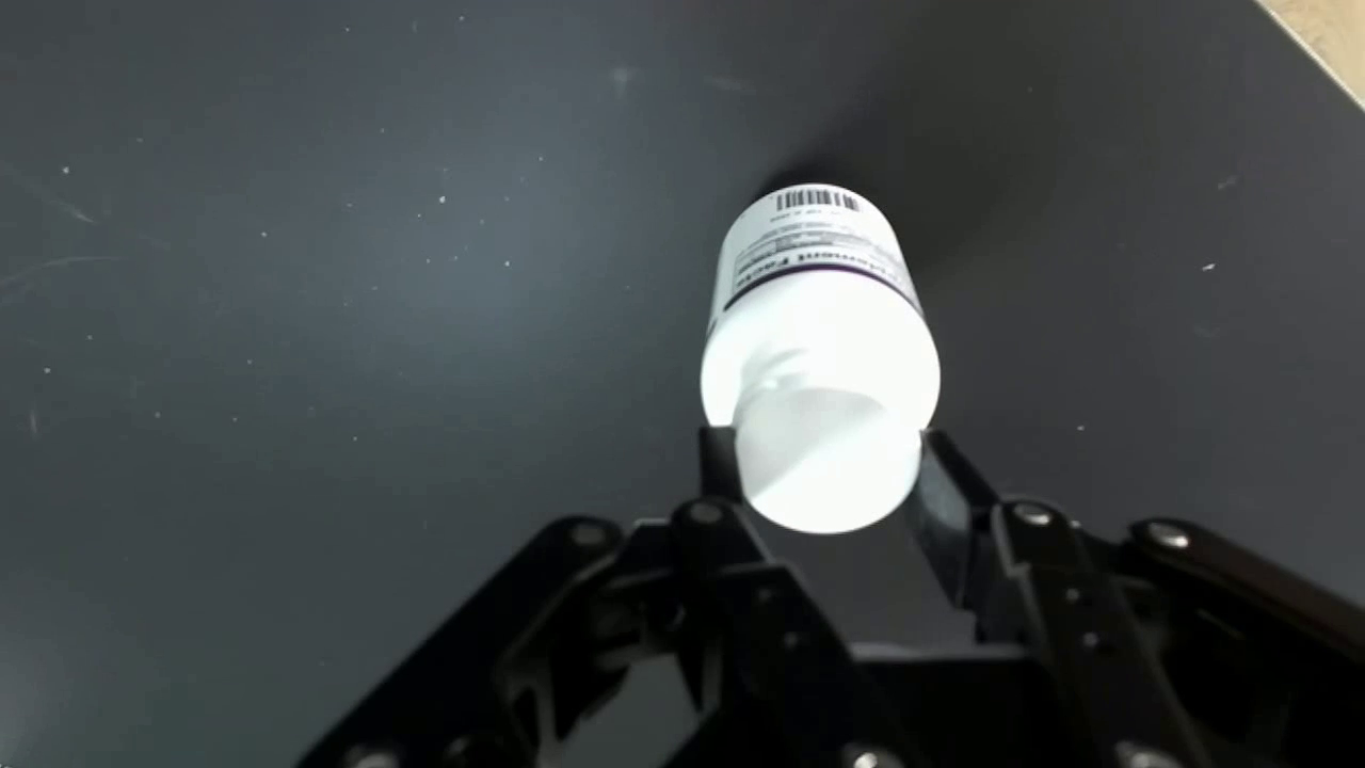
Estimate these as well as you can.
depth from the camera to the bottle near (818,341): 6.4 in
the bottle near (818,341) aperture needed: 2.1 in
